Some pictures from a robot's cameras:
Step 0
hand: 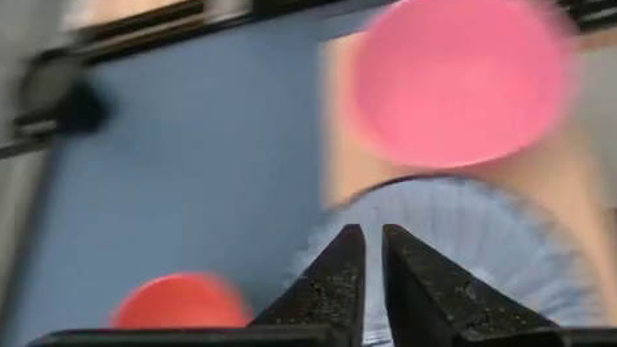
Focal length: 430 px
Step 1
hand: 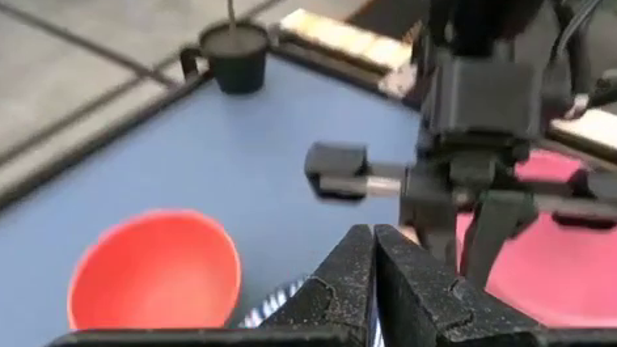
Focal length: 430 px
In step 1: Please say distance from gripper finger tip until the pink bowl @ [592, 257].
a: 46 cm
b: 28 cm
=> b: 28 cm
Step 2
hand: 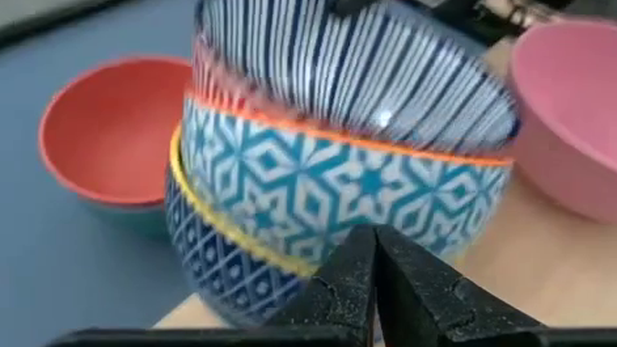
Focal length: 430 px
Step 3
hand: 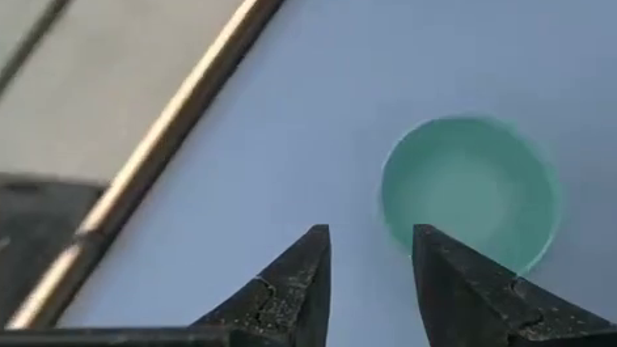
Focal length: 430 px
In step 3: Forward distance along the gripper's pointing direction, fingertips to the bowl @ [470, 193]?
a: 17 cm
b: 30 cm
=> b: 30 cm
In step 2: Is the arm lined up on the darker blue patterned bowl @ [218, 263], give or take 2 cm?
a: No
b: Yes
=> a: No
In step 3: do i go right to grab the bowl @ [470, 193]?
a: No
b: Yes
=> b: Yes
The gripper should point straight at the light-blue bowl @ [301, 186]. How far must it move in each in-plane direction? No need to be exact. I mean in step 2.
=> 2 cm left and 1 cm up
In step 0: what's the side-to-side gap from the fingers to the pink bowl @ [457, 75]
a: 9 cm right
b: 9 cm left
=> a: 9 cm right
